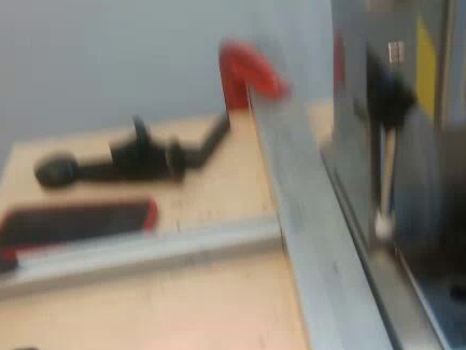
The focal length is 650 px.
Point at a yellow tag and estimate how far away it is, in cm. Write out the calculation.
Pixel: (425, 83)
Edge pixels: (426, 28), (426, 112)
Span in the image = 112 − 28 = 84 px
True span ≈ 3.7 cm
Depth = focal length × true span / span in the image = 650 × 3.7 / 84 = 28.6 cm
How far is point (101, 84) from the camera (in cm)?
80.6
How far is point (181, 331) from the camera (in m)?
0.511
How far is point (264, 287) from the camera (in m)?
0.542
